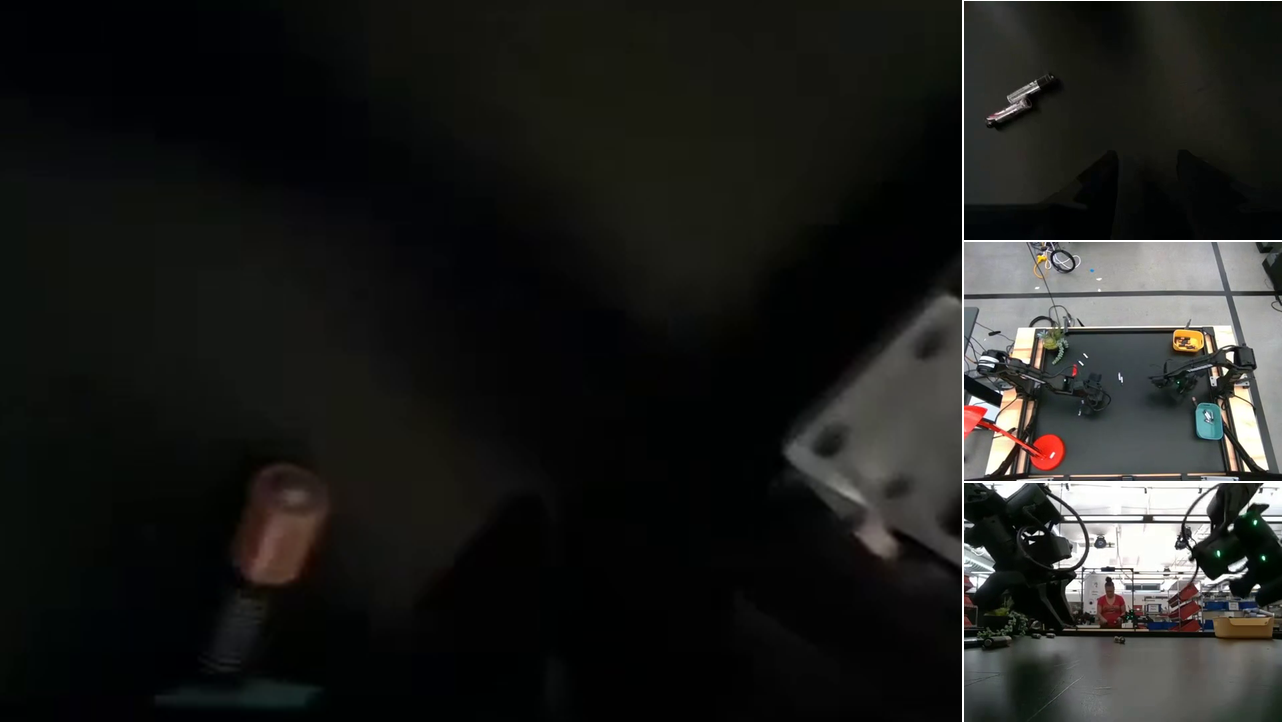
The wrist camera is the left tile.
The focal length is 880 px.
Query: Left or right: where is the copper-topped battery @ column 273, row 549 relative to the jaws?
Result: left
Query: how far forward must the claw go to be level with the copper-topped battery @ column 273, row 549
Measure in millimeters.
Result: 35
